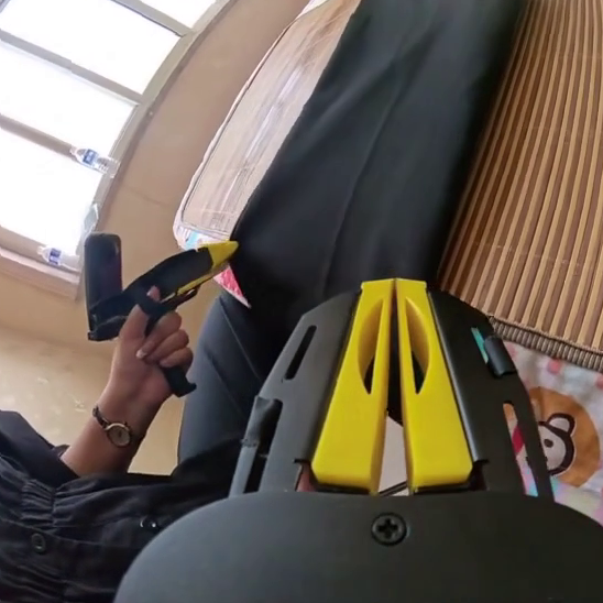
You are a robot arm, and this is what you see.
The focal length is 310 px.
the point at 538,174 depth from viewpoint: 16 centimetres
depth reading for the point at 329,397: 8 centimetres
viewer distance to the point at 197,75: 137 centimetres
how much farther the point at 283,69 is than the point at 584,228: 63 centimetres
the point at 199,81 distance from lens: 138 centimetres
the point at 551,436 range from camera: 13 centimetres
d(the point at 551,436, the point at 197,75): 192 centimetres
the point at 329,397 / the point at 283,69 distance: 97 centimetres
